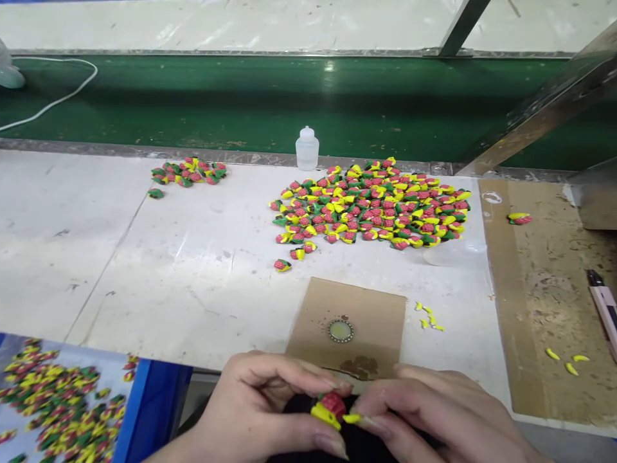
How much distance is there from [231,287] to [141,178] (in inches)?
12.40

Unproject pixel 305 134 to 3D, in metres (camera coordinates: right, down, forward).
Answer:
(-0.005, -0.178, 0.282)

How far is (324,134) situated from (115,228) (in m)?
0.437

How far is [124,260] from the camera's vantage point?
11.79 inches

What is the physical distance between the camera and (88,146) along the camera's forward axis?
1.290 ft

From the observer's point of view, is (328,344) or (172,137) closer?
(328,344)

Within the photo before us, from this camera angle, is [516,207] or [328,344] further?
[516,207]

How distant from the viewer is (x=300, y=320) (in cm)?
25.3

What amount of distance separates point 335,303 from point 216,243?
208 mm

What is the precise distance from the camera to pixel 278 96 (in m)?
0.435

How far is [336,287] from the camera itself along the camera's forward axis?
27.0cm

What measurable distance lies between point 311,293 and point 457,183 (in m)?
0.324

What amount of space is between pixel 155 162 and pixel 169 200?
0.118m

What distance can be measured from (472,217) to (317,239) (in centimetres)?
23.6

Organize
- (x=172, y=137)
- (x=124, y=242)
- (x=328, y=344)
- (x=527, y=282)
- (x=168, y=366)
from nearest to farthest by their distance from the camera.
(x=328, y=344) < (x=527, y=282) < (x=124, y=242) < (x=168, y=366) < (x=172, y=137)

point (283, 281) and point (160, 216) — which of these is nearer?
point (283, 281)

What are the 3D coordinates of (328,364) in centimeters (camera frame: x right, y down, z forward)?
(2.3, 20.4, 23.1)

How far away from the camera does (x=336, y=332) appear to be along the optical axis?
24.2cm

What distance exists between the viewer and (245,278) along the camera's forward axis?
28.4 centimetres

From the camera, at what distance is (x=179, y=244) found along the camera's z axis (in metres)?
0.310

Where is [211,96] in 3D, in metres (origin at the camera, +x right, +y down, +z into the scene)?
(-0.221, -0.403, 0.449)

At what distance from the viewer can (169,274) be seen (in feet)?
0.951

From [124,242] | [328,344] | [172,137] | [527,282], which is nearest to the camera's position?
[328,344]
